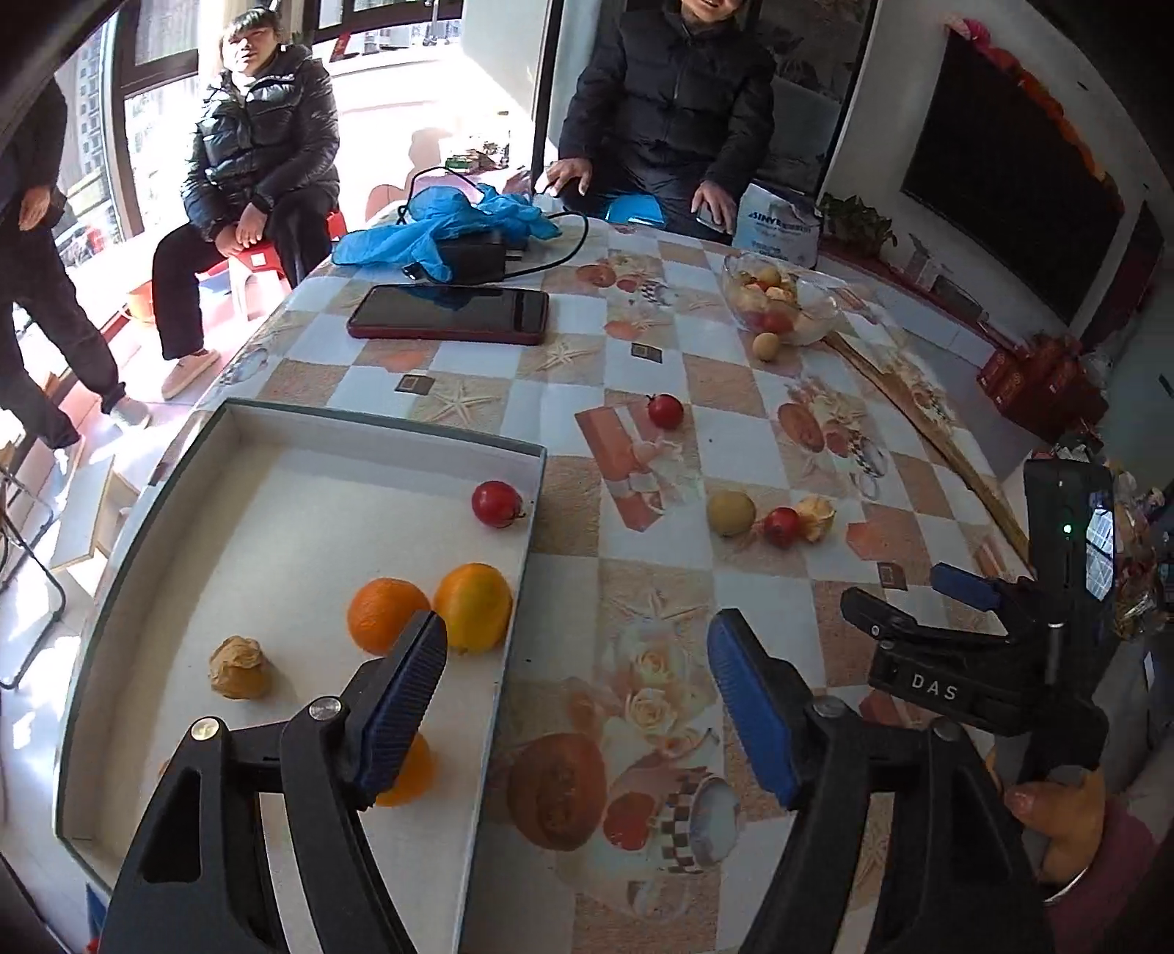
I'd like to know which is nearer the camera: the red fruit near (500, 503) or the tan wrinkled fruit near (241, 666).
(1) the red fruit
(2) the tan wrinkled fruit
(2)
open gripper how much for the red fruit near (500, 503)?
24 mm.
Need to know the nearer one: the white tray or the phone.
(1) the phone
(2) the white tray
(2)
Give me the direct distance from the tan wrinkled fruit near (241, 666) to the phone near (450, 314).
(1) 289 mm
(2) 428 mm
(1)
